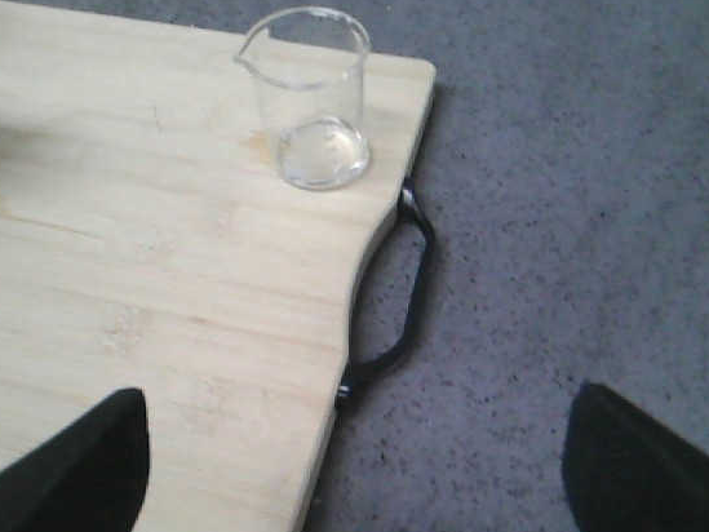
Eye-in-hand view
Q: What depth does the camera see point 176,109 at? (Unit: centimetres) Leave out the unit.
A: 30.6
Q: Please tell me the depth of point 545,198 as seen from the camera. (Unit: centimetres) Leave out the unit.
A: 28.9
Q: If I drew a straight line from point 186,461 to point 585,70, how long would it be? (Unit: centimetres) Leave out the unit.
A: 28.2
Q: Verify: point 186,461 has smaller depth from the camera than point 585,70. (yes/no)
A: Yes.
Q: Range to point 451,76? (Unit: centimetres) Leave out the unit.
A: 34.2
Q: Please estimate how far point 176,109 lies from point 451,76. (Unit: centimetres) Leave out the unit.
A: 14.5
